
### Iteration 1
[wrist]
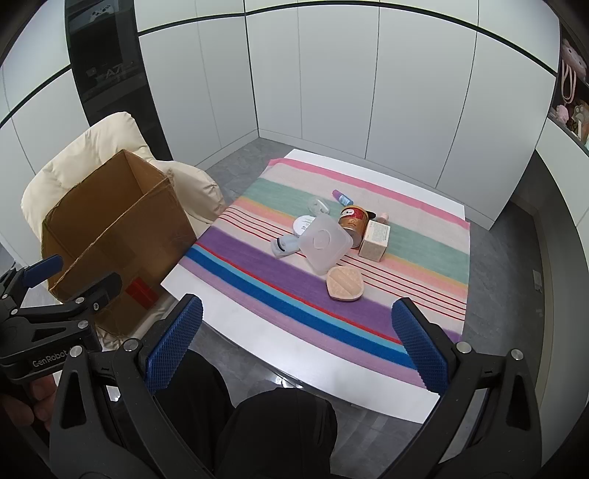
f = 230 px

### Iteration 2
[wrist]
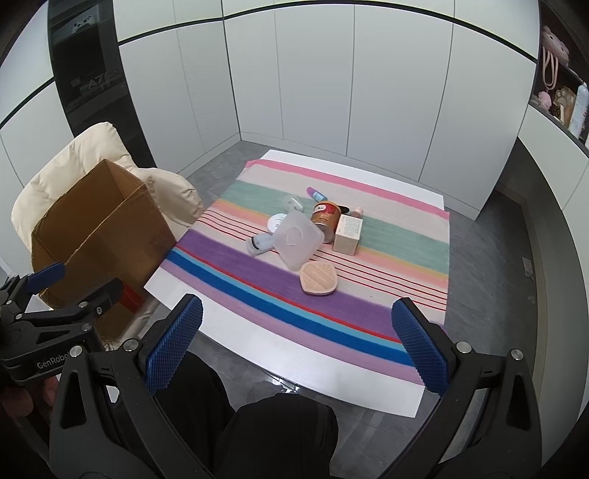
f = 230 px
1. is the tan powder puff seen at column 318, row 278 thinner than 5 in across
Yes.
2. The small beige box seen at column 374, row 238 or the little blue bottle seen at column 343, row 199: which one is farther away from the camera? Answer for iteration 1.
little blue bottle
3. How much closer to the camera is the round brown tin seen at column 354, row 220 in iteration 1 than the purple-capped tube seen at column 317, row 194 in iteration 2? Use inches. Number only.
4
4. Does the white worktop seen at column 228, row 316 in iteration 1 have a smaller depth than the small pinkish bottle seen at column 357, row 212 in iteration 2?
Yes.
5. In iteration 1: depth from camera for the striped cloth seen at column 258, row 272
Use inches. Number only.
16
